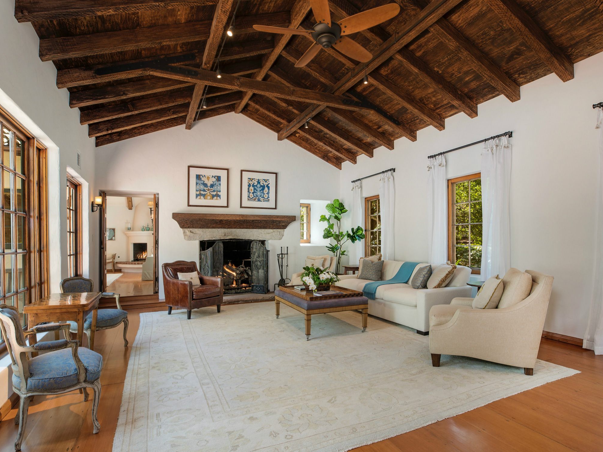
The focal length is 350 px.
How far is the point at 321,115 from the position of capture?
689 centimetres

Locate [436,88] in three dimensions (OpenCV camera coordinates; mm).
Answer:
(1853, -1894, 4845)

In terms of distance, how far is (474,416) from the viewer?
96.3 inches

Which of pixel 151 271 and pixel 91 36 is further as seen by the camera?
pixel 151 271

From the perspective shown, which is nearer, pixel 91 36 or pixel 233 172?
pixel 91 36

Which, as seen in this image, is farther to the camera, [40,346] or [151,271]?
[151,271]

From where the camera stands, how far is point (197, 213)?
6.87m

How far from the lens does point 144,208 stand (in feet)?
36.9

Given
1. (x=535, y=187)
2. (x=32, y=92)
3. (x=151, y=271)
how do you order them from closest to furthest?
1. (x=32, y=92)
2. (x=535, y=187)
3. (x=151, y=271)

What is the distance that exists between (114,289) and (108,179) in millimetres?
2722

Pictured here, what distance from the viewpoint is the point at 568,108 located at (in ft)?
13.5

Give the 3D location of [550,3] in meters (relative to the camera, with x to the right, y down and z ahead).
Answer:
(2.45, -2.19, 3.49)

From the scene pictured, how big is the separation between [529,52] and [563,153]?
4.02 feet

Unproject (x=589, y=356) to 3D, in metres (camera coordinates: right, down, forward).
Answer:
(2.93, 1.33, 3.62)

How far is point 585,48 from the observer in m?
3.84

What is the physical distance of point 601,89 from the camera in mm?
3828

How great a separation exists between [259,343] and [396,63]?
13.6ft

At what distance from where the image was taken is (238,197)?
738cm

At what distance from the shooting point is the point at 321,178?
8.28 meters

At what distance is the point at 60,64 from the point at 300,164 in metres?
5.07

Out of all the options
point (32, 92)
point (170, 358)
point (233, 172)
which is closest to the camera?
point (32, 92)

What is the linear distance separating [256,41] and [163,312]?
14.7 feet

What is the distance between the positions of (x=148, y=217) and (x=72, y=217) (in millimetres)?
6441
